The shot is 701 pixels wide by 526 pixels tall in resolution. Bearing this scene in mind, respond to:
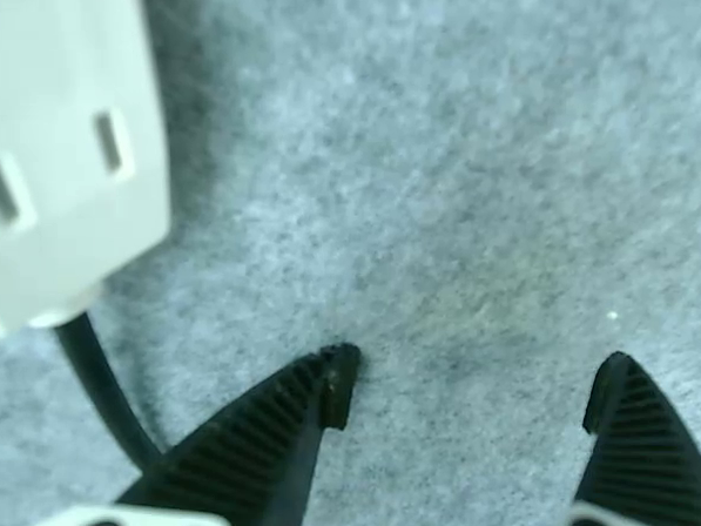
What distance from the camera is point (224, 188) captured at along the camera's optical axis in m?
0.080

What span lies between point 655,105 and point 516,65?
0.090 ft

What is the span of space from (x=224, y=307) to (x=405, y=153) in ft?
0.135

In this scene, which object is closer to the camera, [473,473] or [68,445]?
[68,445]

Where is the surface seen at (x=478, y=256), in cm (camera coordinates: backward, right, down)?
(-9.9, 2.4, -0.1)

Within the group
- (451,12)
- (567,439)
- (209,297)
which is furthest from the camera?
(567,439)

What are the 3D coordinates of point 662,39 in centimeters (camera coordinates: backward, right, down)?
(-7.9, 4.8, -3.4)

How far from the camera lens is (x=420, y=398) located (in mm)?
122

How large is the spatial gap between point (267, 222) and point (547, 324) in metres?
0.067

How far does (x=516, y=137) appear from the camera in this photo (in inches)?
3.35

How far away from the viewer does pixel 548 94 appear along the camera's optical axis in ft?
0.267

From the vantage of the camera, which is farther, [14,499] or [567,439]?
[567,439]

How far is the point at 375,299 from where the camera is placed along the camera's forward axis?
100mm

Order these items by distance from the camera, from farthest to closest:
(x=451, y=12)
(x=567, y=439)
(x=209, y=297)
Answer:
(x=567, y=439), (x=209, y=297), (x=451, y=12)

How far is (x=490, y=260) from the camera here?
10.0 centimetres

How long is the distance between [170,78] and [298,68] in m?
0.017

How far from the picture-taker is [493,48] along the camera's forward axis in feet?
0.248

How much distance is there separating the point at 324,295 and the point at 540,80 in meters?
0.051

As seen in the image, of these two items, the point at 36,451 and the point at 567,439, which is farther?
the point at 567,439

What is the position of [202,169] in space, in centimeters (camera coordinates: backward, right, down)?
(-7.8, -2.1, -1.4)

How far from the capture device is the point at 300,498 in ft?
0.304

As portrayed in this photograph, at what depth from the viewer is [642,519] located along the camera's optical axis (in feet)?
0.243

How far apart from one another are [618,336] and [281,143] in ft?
0.301
